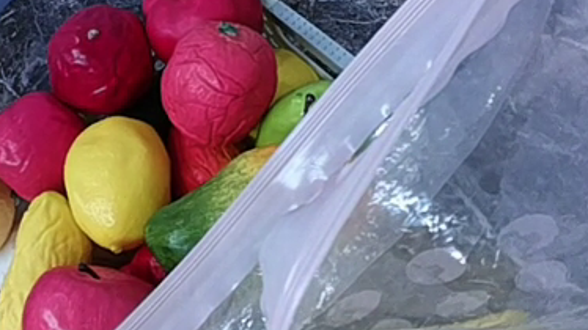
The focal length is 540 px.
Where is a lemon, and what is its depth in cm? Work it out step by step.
Location: (118, 161)
Edges: (66, 184), (169, 184)
Apparent span = 169 - 66 = 103 px
Physical span ≈ 5.9 cm
Depth = focal length * physical span / apparent span = 540 * 5.9 / 103 = 30.9 cm
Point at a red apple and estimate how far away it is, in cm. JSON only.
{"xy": [77, 305], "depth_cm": 22.5}
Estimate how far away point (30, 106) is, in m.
0.32
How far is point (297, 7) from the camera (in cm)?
46.6
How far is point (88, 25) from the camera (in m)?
0.32
